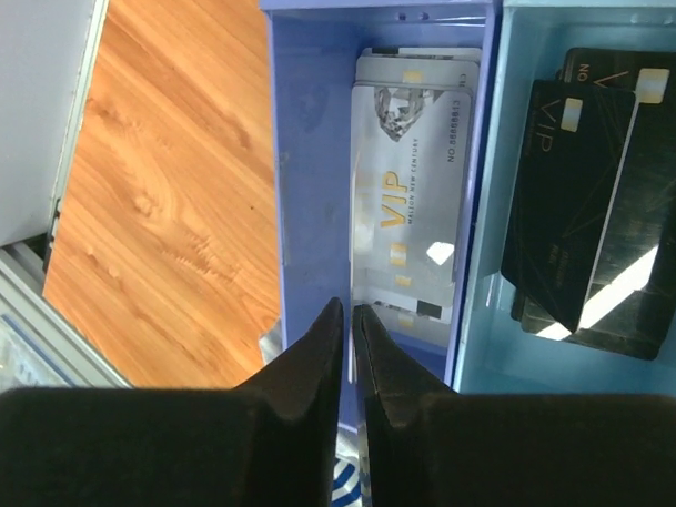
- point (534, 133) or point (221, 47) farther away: point (221, 47)
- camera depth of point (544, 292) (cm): 18.9
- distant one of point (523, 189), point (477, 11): point (523, 189)
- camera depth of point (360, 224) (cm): 23.4
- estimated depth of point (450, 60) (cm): 18.9
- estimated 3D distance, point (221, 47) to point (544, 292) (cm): 20.1
